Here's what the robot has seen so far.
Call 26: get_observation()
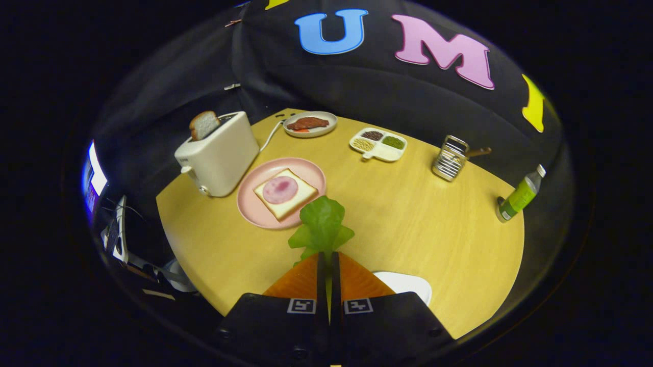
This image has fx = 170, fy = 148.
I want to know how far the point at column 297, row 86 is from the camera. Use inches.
About 25.1 inches
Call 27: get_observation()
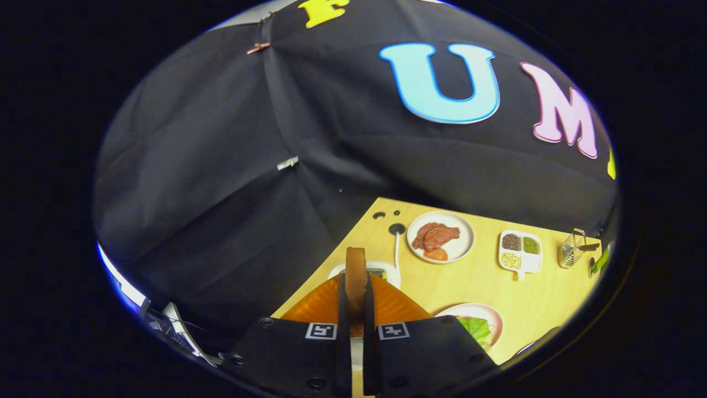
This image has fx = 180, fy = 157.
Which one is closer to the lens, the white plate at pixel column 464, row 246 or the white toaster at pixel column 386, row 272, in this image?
The white toaster
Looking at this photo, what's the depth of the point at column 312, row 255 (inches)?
About 34.9 inches
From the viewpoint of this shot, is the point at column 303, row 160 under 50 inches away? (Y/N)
Y
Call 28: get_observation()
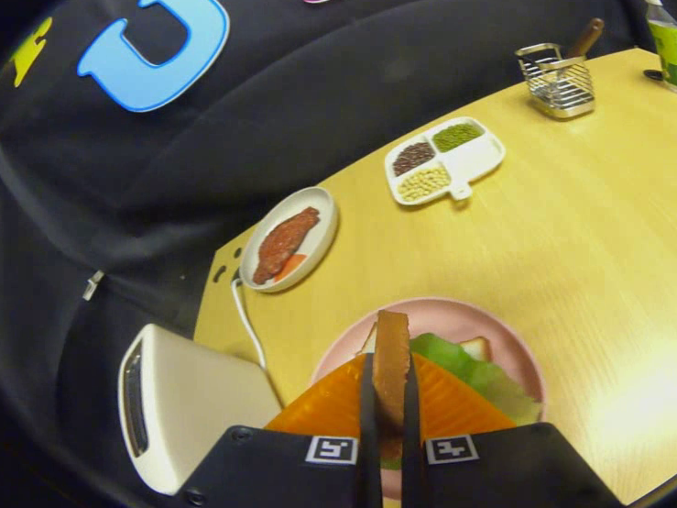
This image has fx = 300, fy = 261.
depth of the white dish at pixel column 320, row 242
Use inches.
About 15.7 inches
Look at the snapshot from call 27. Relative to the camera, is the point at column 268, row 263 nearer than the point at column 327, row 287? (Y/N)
N
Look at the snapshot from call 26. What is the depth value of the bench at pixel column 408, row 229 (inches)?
About 11.3 inches
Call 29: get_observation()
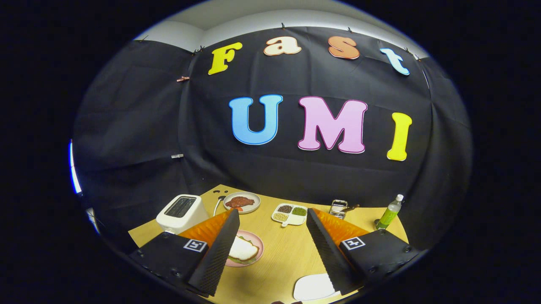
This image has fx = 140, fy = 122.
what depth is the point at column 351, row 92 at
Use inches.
About 21.1 inches
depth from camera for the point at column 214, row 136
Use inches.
About 33.4 inches
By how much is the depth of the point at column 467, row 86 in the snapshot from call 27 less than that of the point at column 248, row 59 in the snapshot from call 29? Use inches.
13.9 inches
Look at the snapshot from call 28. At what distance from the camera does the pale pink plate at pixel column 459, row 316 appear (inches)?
About 9.1 inches
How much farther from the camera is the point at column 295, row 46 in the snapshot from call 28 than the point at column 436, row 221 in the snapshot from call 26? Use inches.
3.1 inches
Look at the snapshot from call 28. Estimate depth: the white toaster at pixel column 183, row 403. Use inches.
About 7.3 inches
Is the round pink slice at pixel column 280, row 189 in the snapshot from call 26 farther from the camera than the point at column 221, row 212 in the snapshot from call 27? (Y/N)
N
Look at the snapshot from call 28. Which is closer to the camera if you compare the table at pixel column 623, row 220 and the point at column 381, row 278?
The table at pixel column 623, row 220
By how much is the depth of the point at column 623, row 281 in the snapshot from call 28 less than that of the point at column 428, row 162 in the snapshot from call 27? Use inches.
14.8 inches
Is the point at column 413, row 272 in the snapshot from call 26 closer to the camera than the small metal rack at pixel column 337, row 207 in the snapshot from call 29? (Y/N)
Y
